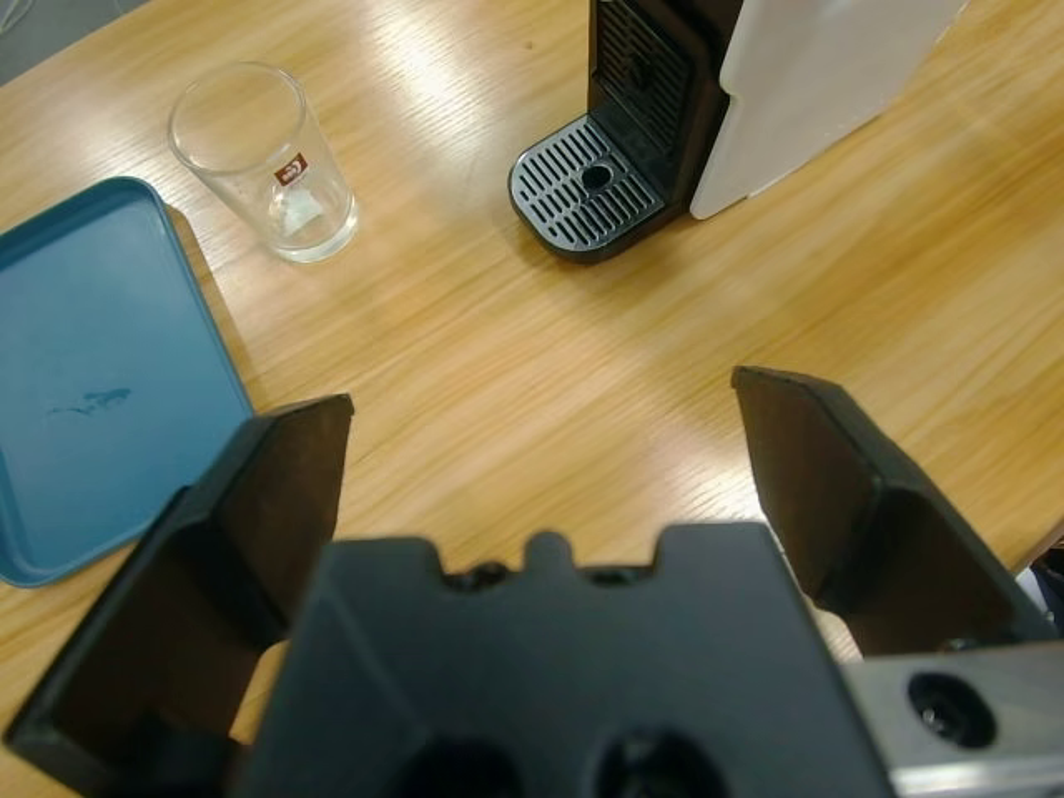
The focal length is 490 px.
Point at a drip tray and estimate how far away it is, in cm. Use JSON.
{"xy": [577, 190], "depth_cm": 30.5}
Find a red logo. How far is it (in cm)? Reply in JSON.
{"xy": [290, 173], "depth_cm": 25.6}
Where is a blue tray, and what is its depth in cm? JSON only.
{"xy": [123, 398], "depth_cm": 30.4}
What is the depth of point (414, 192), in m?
0.335
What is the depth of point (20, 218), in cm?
33.4
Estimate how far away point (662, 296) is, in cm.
31.5
